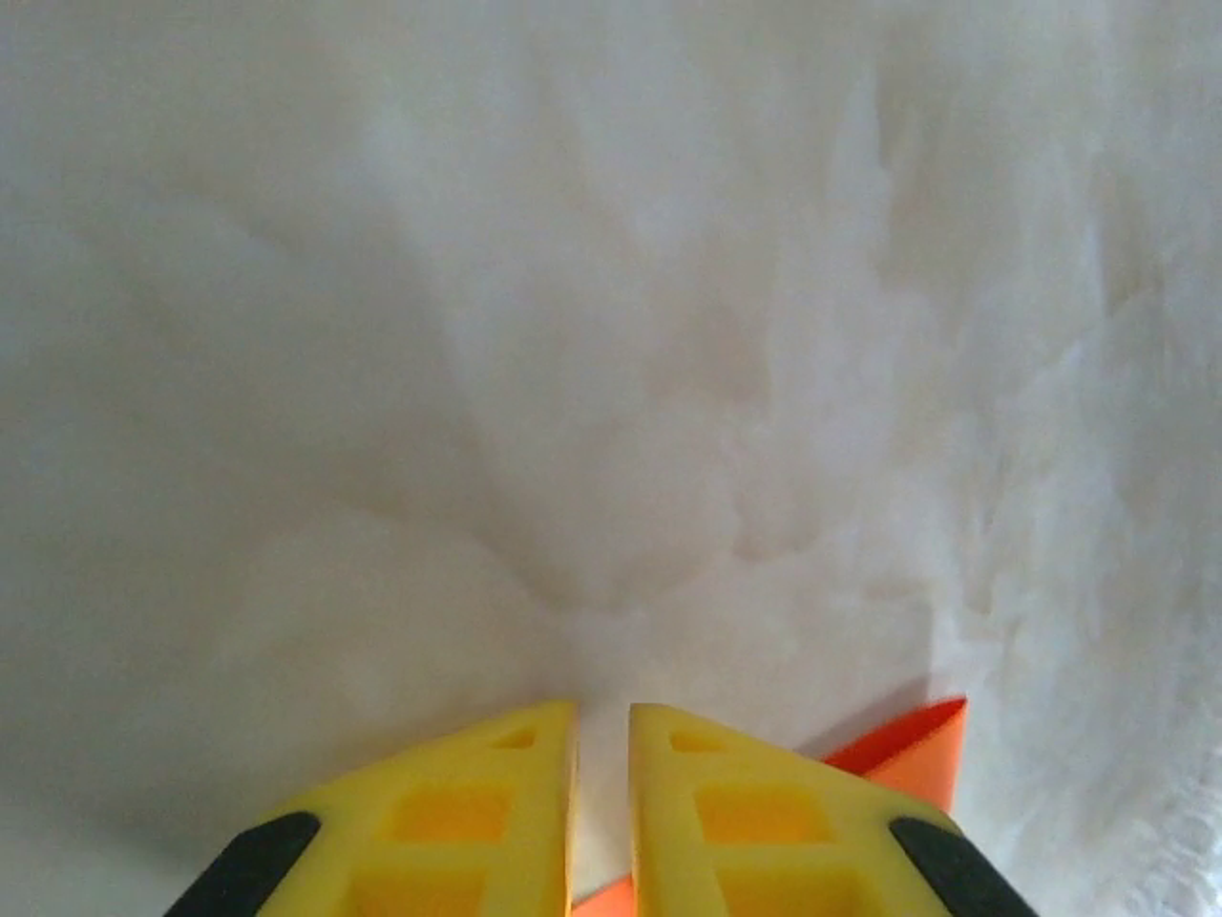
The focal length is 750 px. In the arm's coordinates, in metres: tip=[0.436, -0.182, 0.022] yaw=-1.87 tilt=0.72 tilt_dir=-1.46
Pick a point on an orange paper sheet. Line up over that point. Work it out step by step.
Orange paper sheet: at (909, 755)
Where the gripper would land: (574, 718)
Error right in the picture ≈ 0.073 m
Error up in the picture ≈ -0.030 m
Picture right, in the arm's axes = (cos(yaw), sin(yaw)) = (cos(-1.87), sin(-1.87)) = (-0.295, -0.956)
Picture up, in the arm's axes = (-sin(yaw), cos(yaw)) = (0.956, -0.295)
Move = error right * picture right + error up * picture up = 0.073 * (-0.295, -0.956) + (-0.030) * (0.956, -0.295) = (-0.050, -0.061) m
Target = tip + move = (0.436, -0.182) + (-0.050, -0.061) = (0.386, -0.243) m
Distance to move = sqrt((-0.050)^2 + (-0.061)^2) = 0.079 m
Lined up before moving (within 0.02 m)? 0.079 >= 0.02, so no
